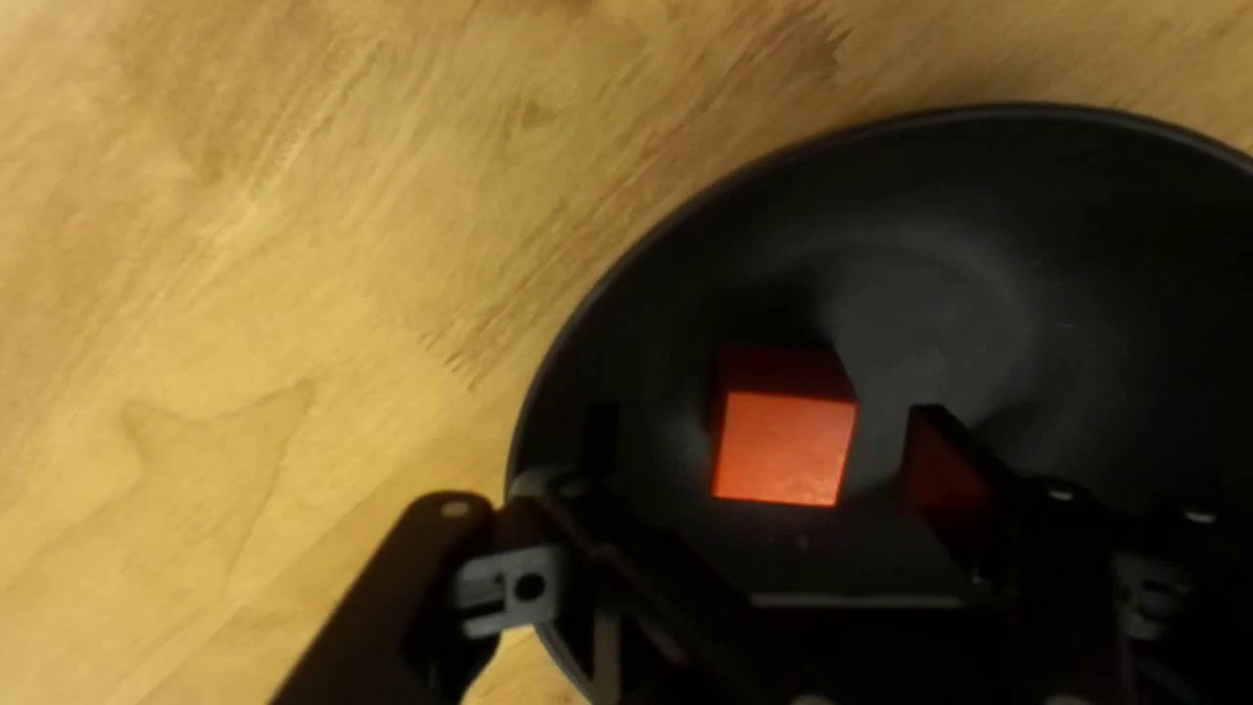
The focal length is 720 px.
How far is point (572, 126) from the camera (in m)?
0.177
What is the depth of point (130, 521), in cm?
24.0
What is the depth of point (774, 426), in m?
0.171
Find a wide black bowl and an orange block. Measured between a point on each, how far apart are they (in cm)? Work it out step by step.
Wide black bowl: pixel (941, 285), depth ≈ 18.4 cm
Orange block: pixel (784, 445), depth ≈ 17.3 cm
Offset in the image plane ≈ 5.8 cm
Depth offset = 18.4 - 17.3 = 1.1 cm
Distance = sqrt(offset in the image plane^2 + depth offset^2) = sqrt(5.8^2 + 1.1^2) = 5.9 cm
